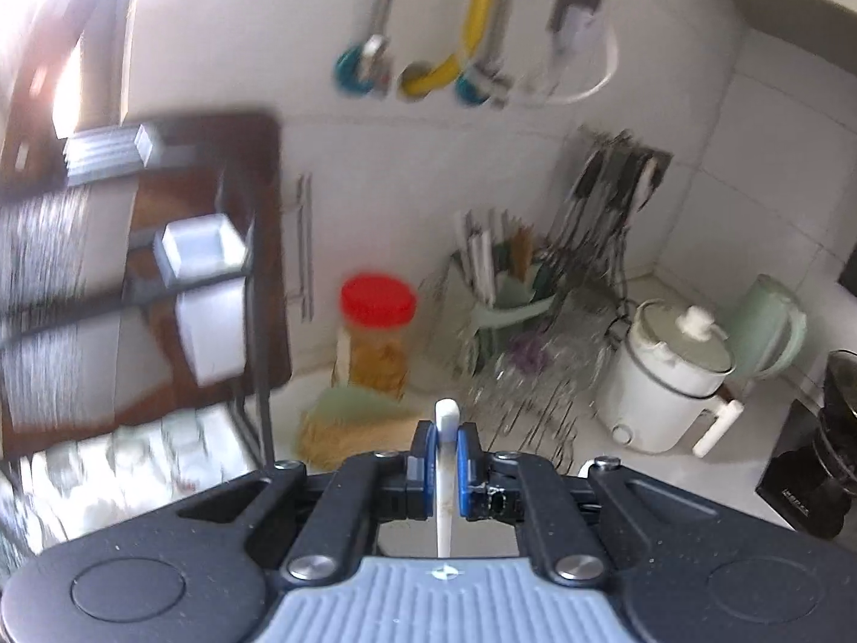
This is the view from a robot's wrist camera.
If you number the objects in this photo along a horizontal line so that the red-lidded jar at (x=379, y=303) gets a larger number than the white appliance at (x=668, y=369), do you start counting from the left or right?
right
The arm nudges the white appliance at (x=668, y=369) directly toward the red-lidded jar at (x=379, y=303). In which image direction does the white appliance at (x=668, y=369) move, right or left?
left
